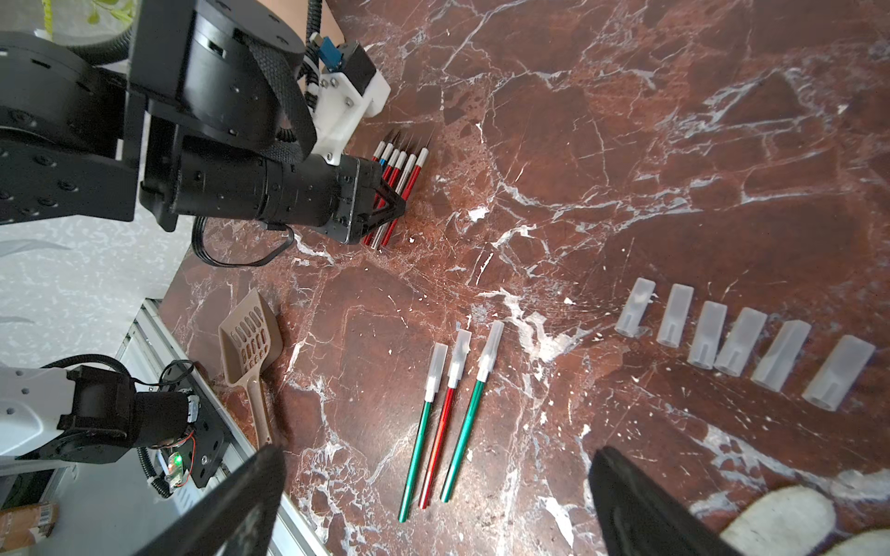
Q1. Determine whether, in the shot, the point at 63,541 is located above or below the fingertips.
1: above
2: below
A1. 2

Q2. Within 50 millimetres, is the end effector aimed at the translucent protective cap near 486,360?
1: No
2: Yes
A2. 1

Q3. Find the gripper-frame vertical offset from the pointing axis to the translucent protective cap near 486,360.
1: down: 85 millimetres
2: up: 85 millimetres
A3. 1

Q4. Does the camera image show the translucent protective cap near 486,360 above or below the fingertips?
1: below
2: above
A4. 2

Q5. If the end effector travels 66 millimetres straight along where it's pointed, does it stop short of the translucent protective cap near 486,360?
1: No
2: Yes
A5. 2

